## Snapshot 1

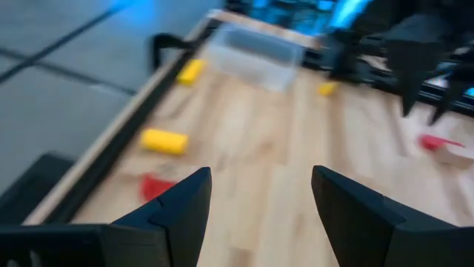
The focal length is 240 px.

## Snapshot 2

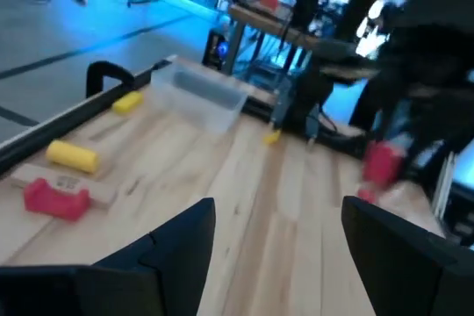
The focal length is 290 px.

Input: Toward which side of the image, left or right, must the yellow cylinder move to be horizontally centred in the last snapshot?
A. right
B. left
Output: A
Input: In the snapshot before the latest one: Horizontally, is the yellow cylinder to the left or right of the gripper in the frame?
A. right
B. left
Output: B
